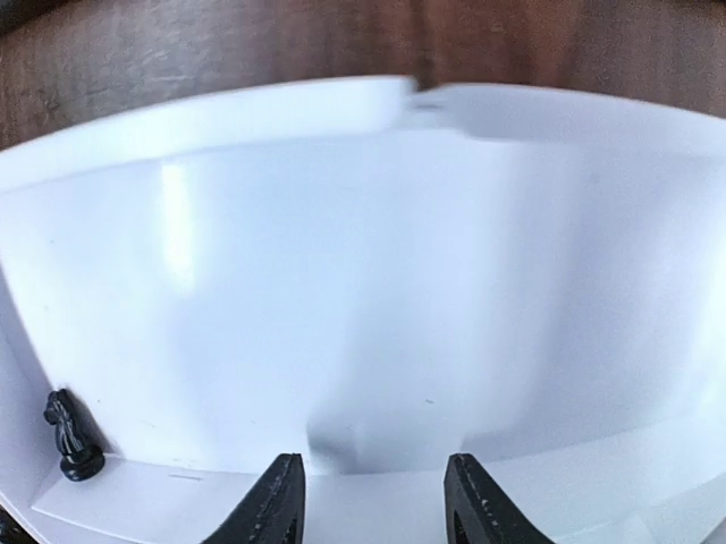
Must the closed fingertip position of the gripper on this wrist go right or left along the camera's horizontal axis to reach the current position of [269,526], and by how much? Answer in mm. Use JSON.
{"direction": "left", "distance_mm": 21}

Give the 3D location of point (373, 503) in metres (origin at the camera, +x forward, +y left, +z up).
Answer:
(0.096, -0.002, -0.067)

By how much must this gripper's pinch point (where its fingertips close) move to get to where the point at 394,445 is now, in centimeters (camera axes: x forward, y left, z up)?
(1.1, -0.6, 0.4)

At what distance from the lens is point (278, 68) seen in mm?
68

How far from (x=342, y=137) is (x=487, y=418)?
8.3 centimetres

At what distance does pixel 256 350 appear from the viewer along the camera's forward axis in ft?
0.29

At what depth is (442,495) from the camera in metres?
0.10

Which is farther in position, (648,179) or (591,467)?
(591,467)

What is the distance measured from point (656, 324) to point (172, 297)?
0.431 feet

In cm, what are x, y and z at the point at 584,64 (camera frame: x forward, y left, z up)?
(6.7, -4.8, 4.5)

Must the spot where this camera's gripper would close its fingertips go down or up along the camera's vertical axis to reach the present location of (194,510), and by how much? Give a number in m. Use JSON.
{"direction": "down", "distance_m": 0.019}

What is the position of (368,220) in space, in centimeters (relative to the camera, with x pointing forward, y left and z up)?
(7.7, 0.0, 1.0)

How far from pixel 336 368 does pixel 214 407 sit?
3.8cm

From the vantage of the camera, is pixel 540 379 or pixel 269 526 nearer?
pixel 269 526

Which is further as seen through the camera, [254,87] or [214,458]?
[214,458]

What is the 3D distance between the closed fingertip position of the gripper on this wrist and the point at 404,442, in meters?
0.01

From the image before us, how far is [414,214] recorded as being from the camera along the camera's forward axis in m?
0.08

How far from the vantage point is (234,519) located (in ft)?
0.20

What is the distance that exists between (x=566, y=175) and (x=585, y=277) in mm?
26

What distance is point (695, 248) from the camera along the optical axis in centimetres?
8.1

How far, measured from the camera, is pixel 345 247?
0.260ft

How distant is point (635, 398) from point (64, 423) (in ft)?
0.62

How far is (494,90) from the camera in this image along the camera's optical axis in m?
0.07

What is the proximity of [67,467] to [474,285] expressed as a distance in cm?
14.1

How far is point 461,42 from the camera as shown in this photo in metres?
0.07
